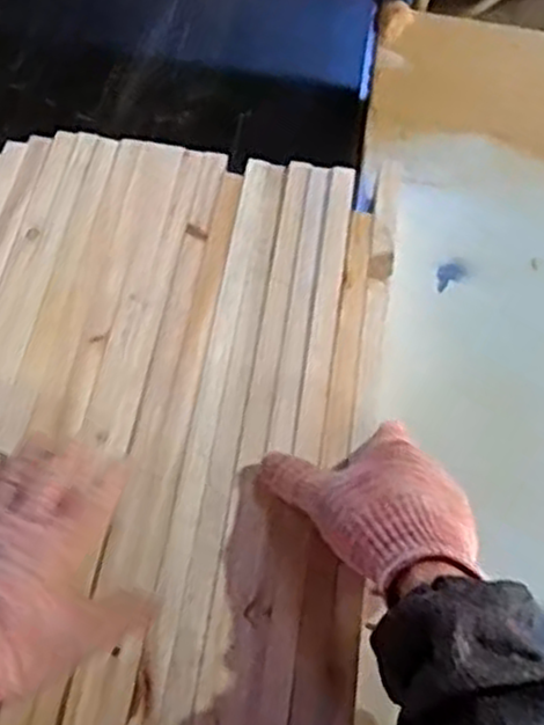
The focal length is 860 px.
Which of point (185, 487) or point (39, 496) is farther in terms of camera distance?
point (185, 487)

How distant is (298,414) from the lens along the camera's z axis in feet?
1.994

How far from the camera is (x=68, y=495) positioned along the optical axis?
1.694ft

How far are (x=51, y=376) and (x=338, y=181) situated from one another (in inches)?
11.19

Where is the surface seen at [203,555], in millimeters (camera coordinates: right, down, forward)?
(-45, 124, 559)

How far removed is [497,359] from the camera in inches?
29.52

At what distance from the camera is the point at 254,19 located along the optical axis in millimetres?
908

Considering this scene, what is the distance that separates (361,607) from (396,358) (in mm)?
250

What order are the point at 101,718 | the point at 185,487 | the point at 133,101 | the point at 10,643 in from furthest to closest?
the point at 133,101
the point at 185,487
the point at 101,718
the point at 10,643

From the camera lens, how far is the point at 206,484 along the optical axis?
58.3cm

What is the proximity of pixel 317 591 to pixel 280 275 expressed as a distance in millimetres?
247

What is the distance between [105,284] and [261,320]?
123mm

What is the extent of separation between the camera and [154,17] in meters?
0.888

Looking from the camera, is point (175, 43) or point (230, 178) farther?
point (175, 43)

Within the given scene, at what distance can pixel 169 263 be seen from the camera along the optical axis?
2.218ft

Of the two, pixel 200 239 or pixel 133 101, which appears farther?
pixel 133 101

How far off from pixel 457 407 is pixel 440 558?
0.289 metres

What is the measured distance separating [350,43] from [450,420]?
42.0 cm

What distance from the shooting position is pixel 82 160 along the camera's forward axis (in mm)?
718

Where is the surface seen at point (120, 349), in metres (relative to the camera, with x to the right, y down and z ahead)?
(-0.112, -0.010, 0.634)

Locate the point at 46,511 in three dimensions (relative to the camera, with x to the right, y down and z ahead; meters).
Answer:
(-0.132, 0.087, 0.503)

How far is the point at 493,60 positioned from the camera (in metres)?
0.875

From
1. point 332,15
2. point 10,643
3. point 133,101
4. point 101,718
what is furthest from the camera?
point 332,15
